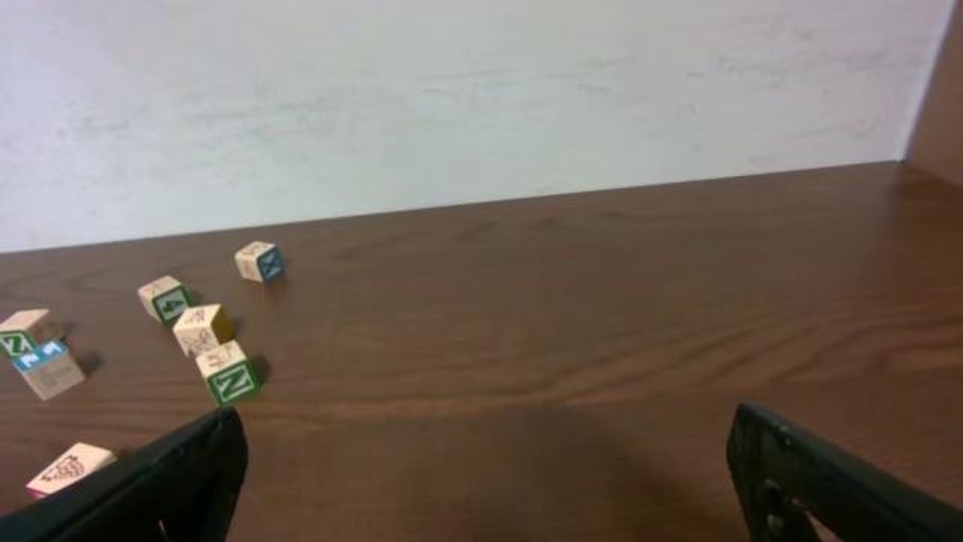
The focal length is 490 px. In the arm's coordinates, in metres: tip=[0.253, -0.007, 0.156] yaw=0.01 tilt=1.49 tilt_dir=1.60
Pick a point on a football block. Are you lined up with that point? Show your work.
Football block: pixel (226, 366)
Spot straight below the gripper: below the image
Offset right in the image ≈ -0.194 m
Offset up in the image ≈ 0.195 m
Image right, in the arm's axes = (cos(yaw), sin(yaw)) = (cos(0.01), sin(0.01)) = (1.000, 0.010)
Image up, in the arm's axes = (-sin(yaw), cos(yaw)) = (-0.010, 1.000)
Move = offset right × image right + offset up × image up = -0.194 × (1.000, 0.010) + 0.195 × (-0.010, 1.000) = (-0.196, 0.193) m
New position = tip + move = (0.253, -0.007) + (-0.196, 0.193) = (0.057, 0.186) m
Length of the move = √((-0.196)² + 0.193²) = 0.275 m
Lined up (within 0.02 m)? 0.275 ≥ 0.02, so no
